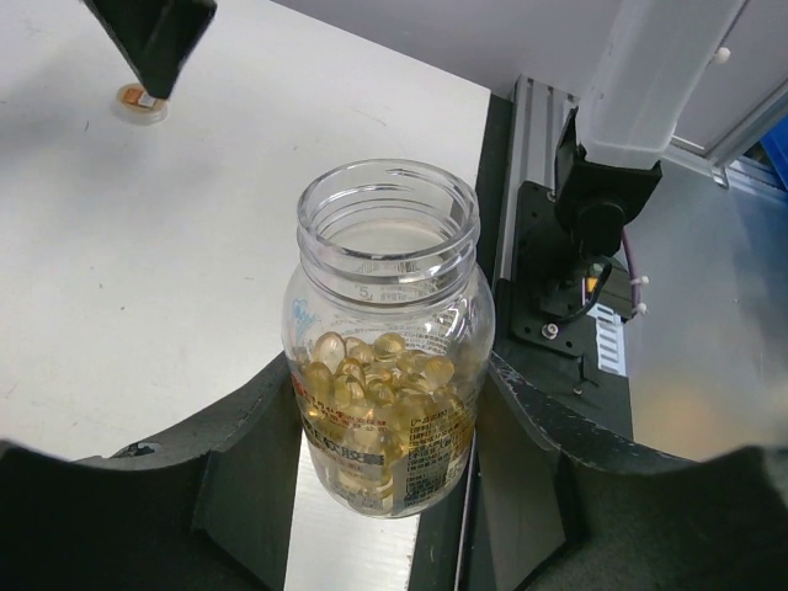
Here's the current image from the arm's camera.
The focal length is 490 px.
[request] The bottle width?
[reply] 5.1 cm
